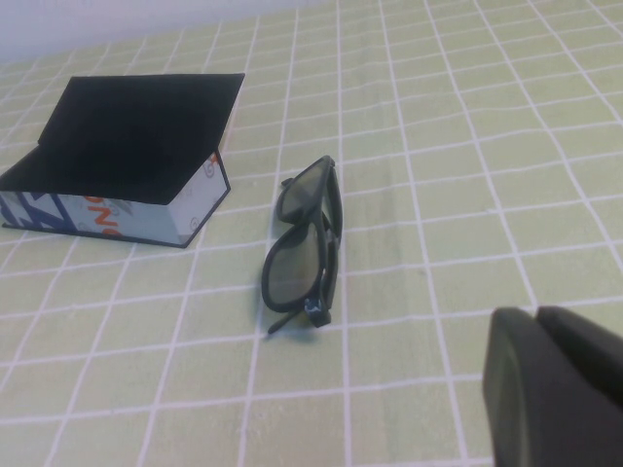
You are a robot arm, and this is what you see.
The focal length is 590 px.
Distance to the spot at pixel 285,28 exceeds distance to the spot at pixel 562,190 by how much? Report lengths in cm.

around 31.0 centimetres

nearer the camera? the spot at pixel 180,195 or the spot at pixel 348,72

the spot at pixel 180,195

Figure out whether the spot at pixel 141,201 or the spot at pixel 85,386 is nearer the camera.

the spot at pixel 85,386

How far back from the lens is the spot at pixel 92,453? Report lengths in cm.

around 28.1 centimetres

Find the distance between the spot at pixel 285,28 and the spot at pixel 85,386. Report lengths in cm.

around 48.4 centimetres

Please determine how far apart the spot at pixel 92,453 and the spot at pixel 348,72 are. Report lengths in cm.

around 39.3 centimetres

Distance of the spot at pixel 562,190 relative to the spot at pixel 180,195? Report lengths in cm.

around 23.4 centimetres

